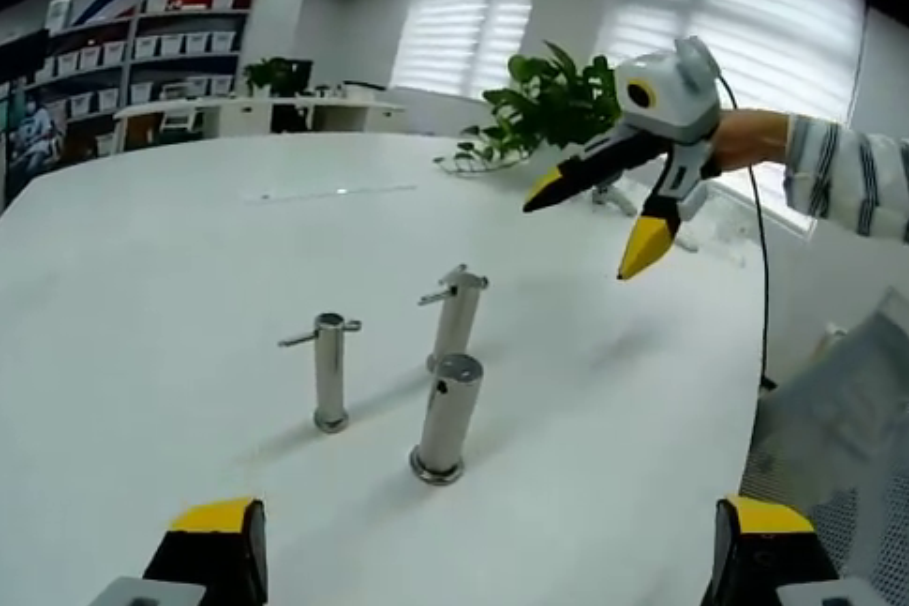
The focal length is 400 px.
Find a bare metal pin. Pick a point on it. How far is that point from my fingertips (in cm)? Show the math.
Where the fingertips would meet: pixel (495, 518), depth ≈ 11.6 cm
Bare metal pin: pixel (463, 287), depth ≈ 21.8 cm
Ahead = object depth − fingertip depth = 21.8 − 11.6 = 10.2 cm
Right of the fingertips ≈ -1.5 cm
Down from the fingertips ≈ -8.3 cm
Total distance = √(ahead² + right² + down²) = √(10.2² + (-1.5)² + (-8.3)²) = 13.2 cm
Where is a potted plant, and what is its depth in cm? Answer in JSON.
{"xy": [559, 107], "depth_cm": 76.2}
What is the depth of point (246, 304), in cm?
25.7
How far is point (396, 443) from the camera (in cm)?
19.7
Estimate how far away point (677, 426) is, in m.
0.265
